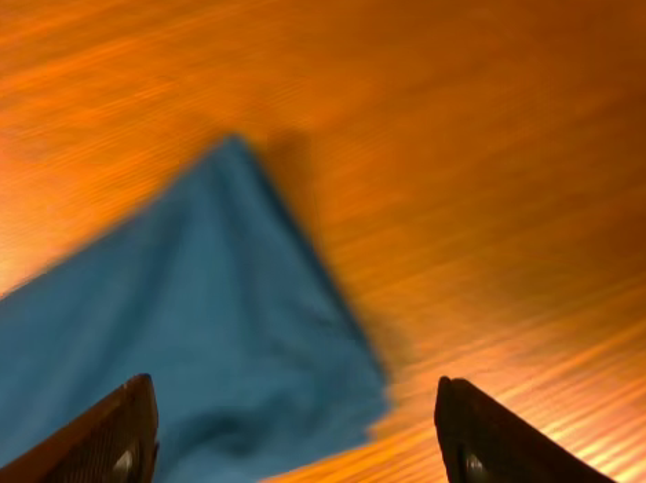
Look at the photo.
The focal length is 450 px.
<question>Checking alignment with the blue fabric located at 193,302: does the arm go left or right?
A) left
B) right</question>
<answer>A</answer>
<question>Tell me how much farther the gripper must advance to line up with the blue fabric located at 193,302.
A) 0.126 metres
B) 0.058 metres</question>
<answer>A</answer>
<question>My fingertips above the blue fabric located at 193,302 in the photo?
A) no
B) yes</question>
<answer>A</answer>
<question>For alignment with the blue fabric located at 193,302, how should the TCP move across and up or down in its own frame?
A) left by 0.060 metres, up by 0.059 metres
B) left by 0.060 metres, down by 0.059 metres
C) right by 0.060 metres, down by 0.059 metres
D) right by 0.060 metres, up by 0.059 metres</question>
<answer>B</answer>
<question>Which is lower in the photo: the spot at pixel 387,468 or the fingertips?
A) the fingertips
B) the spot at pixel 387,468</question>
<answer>B</answer>
